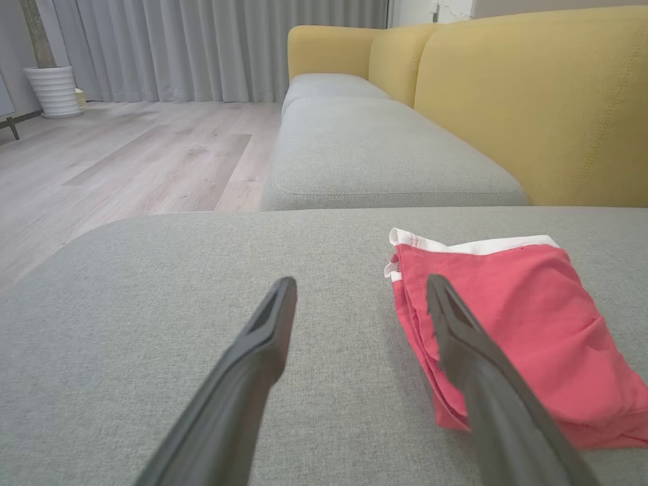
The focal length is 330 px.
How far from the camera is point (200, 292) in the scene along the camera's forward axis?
1.019 feet

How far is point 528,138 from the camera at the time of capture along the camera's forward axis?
28.25 inches

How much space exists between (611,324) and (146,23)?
13.388 ft

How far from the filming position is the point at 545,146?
2.182 feet

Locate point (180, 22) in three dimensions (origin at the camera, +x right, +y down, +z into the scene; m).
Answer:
(-1.327, -2.050, 3.219)

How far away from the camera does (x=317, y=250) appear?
1.194ft

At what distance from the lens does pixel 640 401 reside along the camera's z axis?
0.559 ft

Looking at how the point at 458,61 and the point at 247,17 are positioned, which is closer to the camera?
the point at 458,61

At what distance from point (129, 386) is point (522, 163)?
83.3 centimetres

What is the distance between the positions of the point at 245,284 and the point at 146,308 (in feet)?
0.276

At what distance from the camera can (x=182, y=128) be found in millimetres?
2524

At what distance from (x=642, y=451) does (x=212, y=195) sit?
1.486 meters

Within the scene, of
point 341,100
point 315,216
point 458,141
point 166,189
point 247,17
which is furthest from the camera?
point 247,17

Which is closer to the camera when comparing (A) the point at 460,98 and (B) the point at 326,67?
(A) the point at 460,98

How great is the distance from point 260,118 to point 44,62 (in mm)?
1694

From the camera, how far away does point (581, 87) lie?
1.872ft

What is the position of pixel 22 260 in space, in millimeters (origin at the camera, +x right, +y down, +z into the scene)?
(-900, 54, 1042)

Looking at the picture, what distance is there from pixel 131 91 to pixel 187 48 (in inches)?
28.47

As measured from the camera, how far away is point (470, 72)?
3.283 ft

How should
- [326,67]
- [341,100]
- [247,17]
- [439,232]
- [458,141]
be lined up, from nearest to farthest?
[439,232]
[458,141]
[341,100]
[326,67]
[247,17]

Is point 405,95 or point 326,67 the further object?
point 326,67

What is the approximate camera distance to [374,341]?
0.816 ft

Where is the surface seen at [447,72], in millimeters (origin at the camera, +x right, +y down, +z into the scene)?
(444, -615, 1161)
